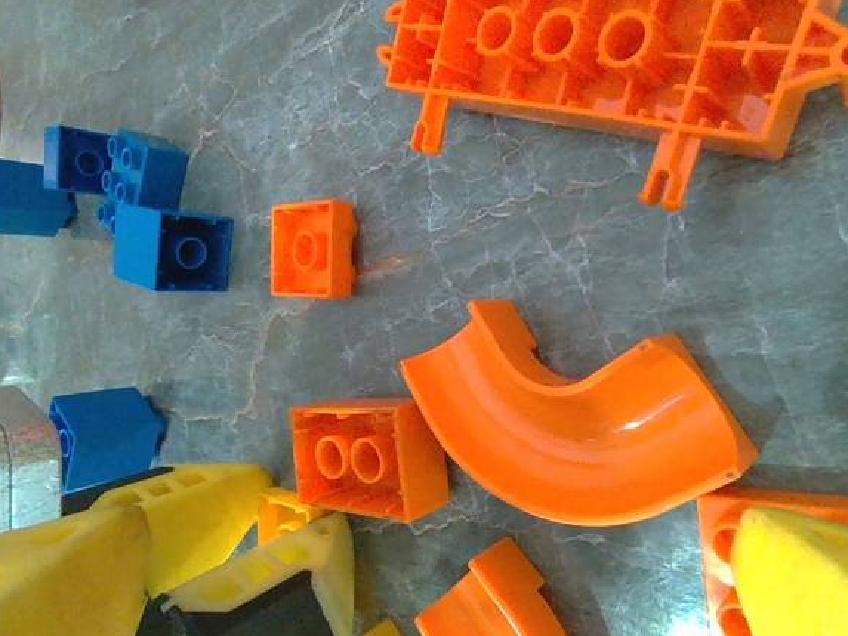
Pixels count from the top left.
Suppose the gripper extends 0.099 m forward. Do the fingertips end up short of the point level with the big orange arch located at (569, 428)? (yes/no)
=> no
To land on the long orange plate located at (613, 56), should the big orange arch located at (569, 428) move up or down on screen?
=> up
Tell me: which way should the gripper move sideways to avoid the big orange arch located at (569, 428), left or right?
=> left
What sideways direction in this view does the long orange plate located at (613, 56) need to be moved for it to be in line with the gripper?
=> left
